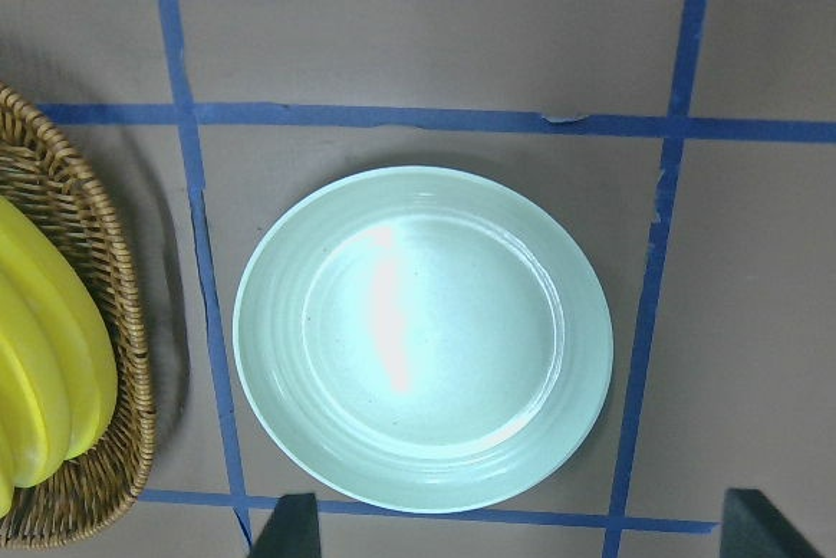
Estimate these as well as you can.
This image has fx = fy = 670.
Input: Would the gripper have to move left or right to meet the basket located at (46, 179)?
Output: Left
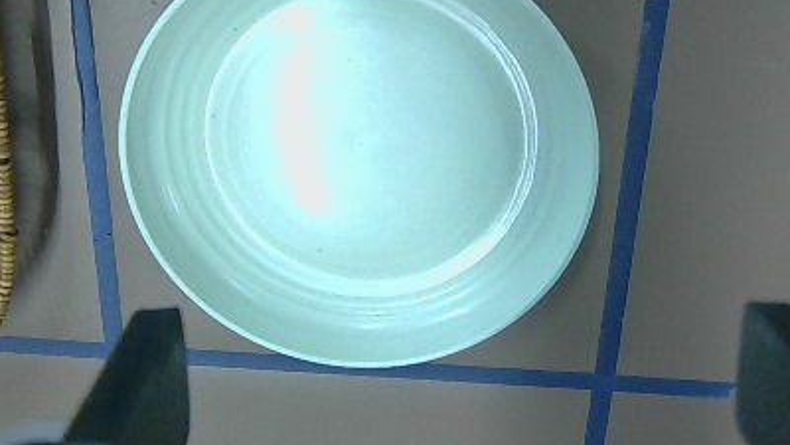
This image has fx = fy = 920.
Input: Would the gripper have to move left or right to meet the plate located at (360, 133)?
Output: Left
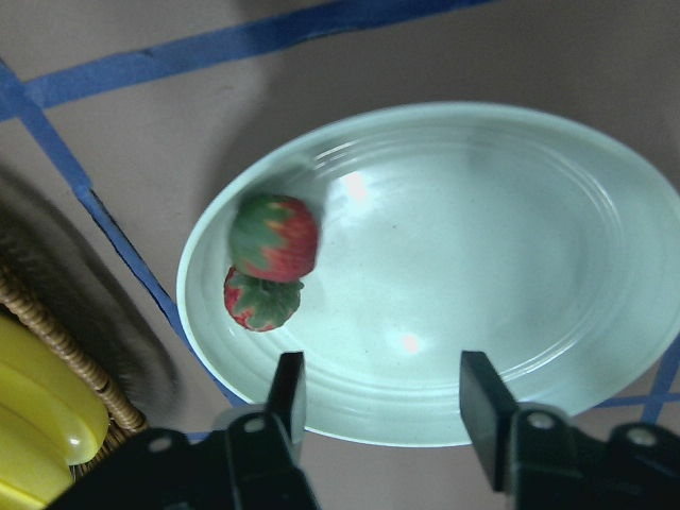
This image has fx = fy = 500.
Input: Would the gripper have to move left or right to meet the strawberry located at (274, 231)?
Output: Left
